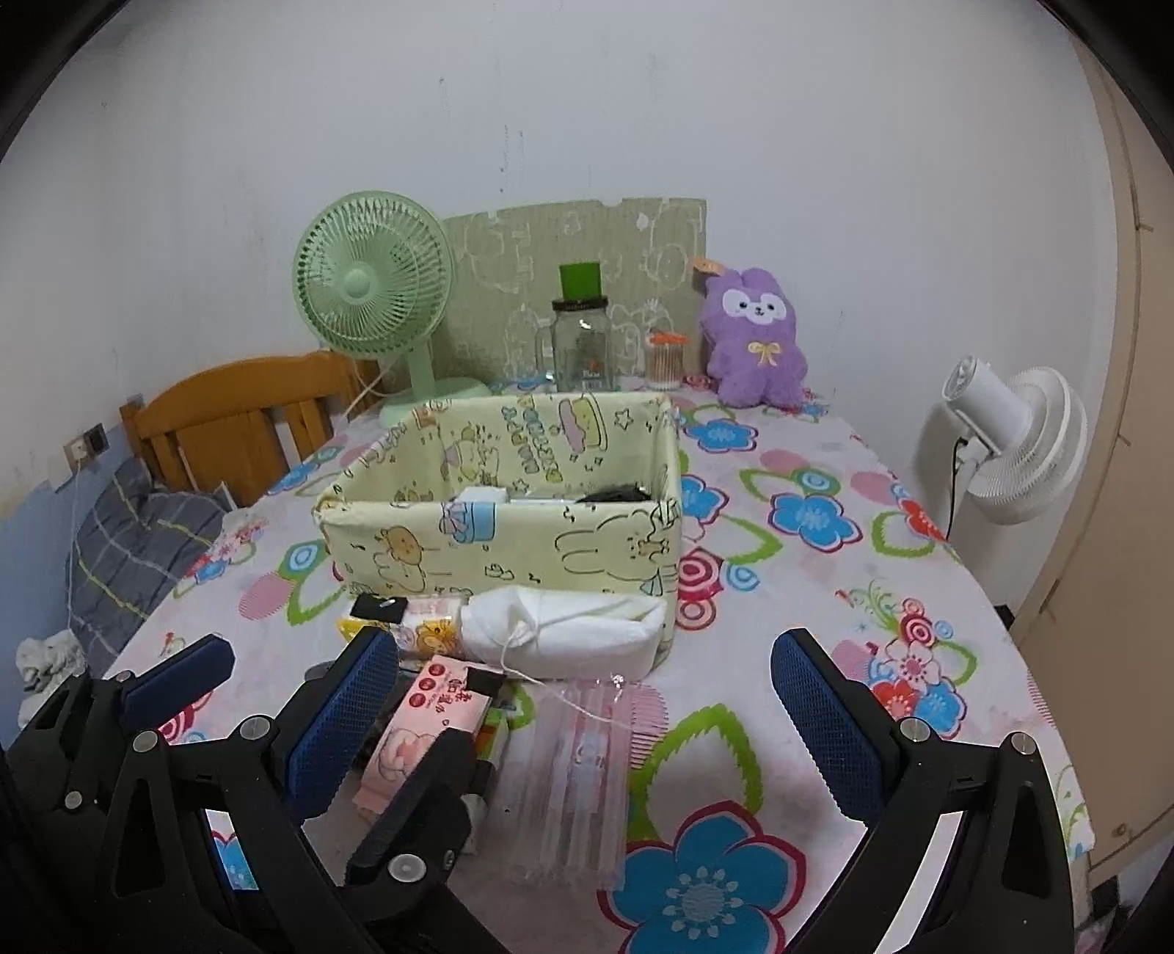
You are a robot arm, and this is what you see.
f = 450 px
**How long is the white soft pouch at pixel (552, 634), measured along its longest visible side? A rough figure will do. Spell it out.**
Eighty-six millimetres.

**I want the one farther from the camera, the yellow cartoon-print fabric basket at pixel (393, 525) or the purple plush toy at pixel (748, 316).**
The purple plush toy.

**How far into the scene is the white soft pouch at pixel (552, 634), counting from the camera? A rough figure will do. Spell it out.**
One hundred eighty-five millimetres.

